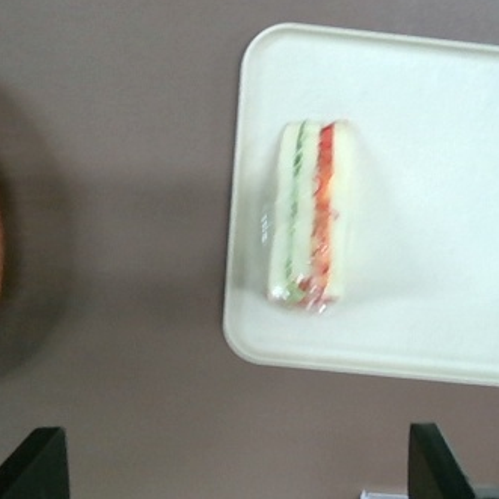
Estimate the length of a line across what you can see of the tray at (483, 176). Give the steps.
Physical size ≈ 27.2 cm
Endpoints: (461, 382), (498, 47)
Size in the image = √((498 - 461)² + (382 - 47)²) = 337 px
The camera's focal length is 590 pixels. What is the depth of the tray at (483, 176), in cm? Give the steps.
Depth = focal length · physical size / size in the image = 590 · 27.2 / 337 = 47.6 cm
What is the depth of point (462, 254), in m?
0.470
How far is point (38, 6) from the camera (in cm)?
43.0
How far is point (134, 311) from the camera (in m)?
0.486
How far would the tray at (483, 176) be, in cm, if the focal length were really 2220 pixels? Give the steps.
Depth = focal length · physical size / size in the image = 2220 · 27.2 / 337 = 179.2 cm
